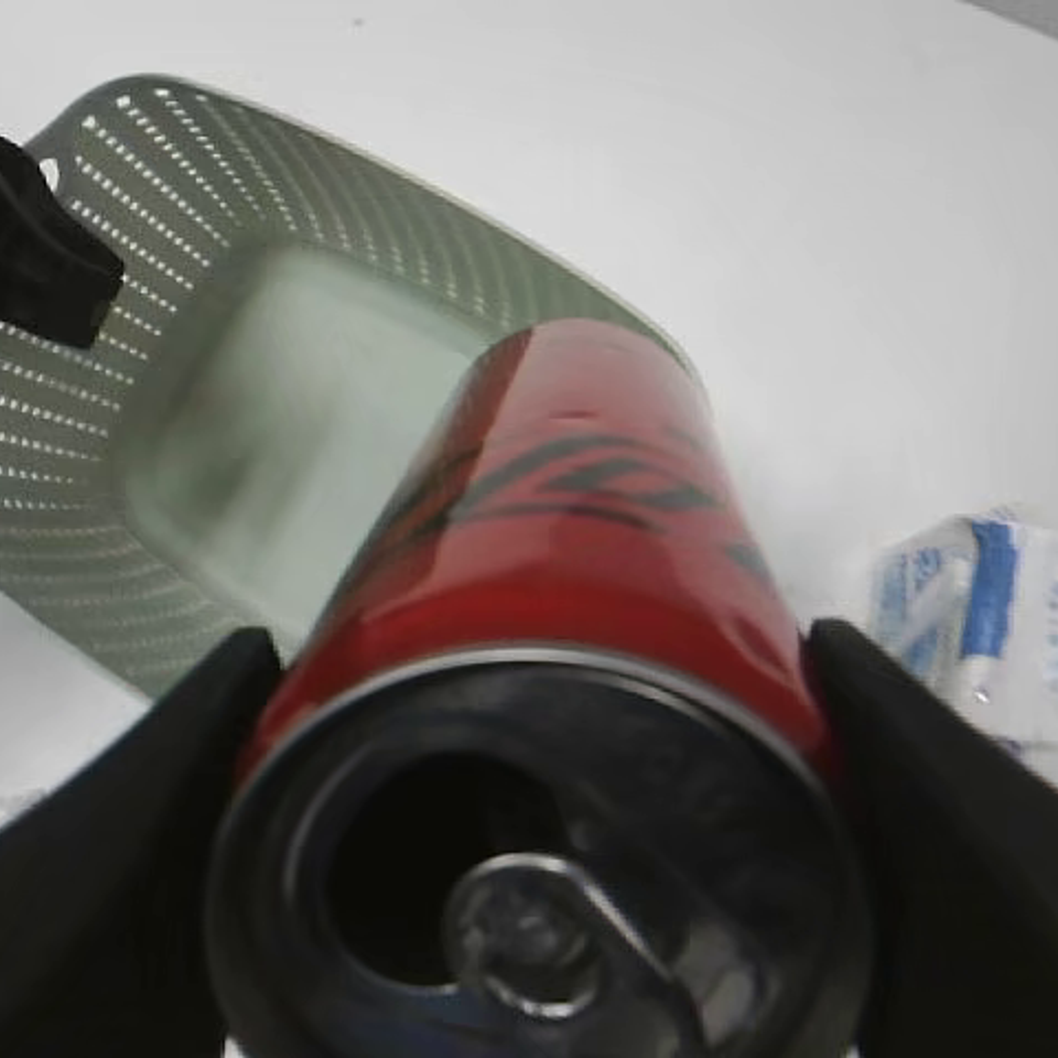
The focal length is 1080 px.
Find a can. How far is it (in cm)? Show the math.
Location: (532, 825)
Edges: (281, 688), (807, 688)
Apparent span = 807 − 281 = 526 px
Physical span ≈ 4.5 cm
Distance from the camera = focal length × physical span / apparent span = 1080 × 4.5 / 526 = 9.2 cm
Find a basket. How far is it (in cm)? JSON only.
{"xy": [164, 486], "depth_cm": 42.3}
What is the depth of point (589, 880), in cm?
8.3
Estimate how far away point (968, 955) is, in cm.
7.9
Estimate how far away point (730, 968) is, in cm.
8.5
